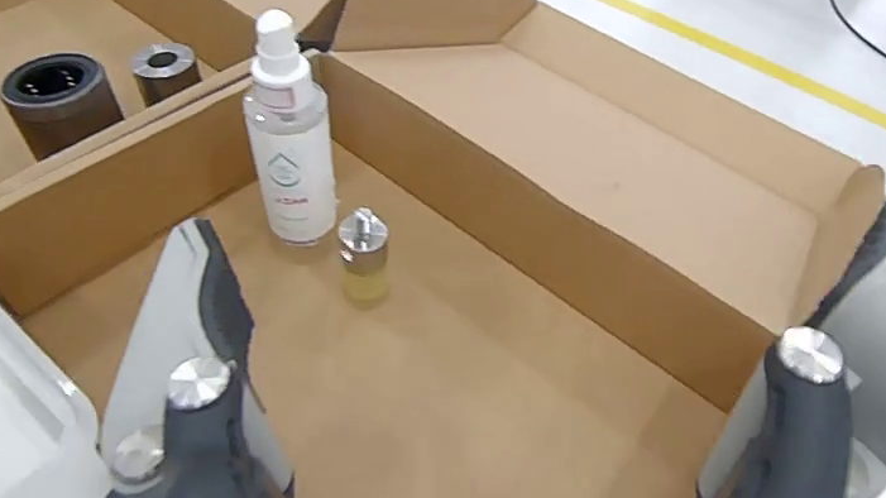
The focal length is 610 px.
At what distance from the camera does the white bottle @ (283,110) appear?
0.292 m
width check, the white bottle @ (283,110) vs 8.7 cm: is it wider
no
